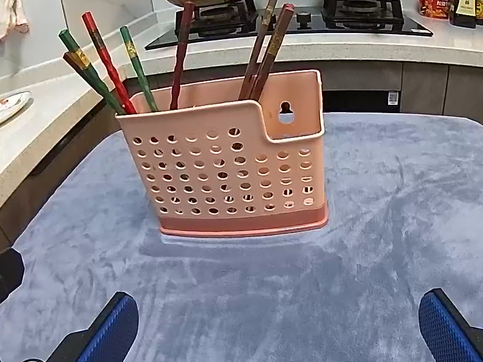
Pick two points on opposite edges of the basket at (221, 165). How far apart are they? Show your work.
Real size ≈ 15.9 cm
Opposite edges: (216, 80), (235, 236)
Apparent size = √((235 − 216)² + (236 − 80)²) = 157 px
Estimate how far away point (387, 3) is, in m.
0.891
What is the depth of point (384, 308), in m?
0.271
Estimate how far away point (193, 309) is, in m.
0.292
